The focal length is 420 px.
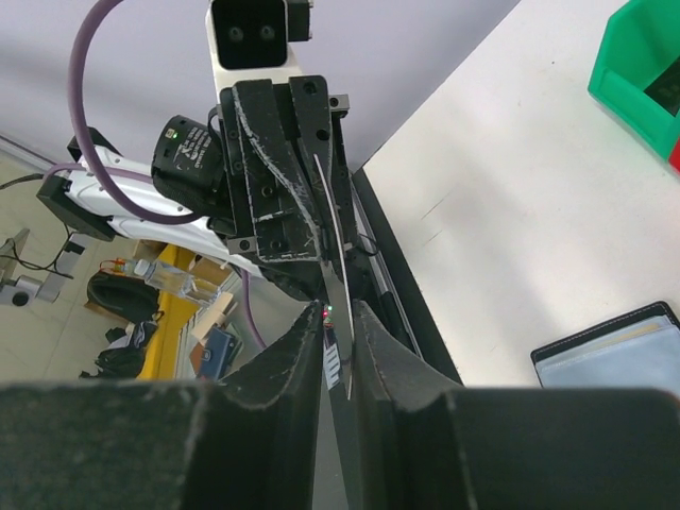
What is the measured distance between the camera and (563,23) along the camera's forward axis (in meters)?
0.492

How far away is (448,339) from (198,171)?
11.14 inches

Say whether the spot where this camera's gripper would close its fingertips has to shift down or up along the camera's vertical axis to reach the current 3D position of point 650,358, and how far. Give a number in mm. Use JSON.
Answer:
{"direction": "down", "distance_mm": 48}

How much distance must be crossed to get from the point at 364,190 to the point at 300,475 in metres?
0.599

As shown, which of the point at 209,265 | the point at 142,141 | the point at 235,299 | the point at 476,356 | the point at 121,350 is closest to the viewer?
the point at 476,356

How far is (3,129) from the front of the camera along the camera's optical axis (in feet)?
2.231

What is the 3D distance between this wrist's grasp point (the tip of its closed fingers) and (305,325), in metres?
0.035

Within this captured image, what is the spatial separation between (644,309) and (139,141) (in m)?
0.748

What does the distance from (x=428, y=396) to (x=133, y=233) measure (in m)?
0.497

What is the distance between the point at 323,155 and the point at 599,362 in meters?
0.250

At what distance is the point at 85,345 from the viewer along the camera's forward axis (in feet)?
8.141

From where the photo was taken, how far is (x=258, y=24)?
0.761 ft

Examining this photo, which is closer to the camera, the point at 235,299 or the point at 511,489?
the point at 511,489

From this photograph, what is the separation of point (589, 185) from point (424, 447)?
40.1cm

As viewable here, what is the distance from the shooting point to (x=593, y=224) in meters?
0.356

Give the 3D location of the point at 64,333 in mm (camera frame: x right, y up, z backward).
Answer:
(-1639, -431, -2428)

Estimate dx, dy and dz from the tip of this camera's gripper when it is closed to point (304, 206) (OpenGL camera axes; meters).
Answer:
(-0.015, 0.042, -0.037)

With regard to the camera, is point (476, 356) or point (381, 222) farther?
point (381, 222)

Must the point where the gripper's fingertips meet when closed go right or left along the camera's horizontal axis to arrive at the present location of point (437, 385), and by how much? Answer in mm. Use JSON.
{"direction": "right", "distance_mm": 19}

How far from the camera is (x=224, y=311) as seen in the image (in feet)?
2.614

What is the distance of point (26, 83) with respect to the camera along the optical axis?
63.4 cm

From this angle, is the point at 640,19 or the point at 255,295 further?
the point at 255,295

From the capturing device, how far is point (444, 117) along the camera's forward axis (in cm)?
58.7

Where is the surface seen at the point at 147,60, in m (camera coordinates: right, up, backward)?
(-0.295, 0.305, -0.625)

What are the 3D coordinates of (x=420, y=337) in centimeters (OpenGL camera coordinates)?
(8.6, -8.4, -44.9)

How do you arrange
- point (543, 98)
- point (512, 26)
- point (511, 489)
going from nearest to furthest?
point (511, 489), point (543, 98), point (512, 26)

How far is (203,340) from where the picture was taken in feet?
2.557
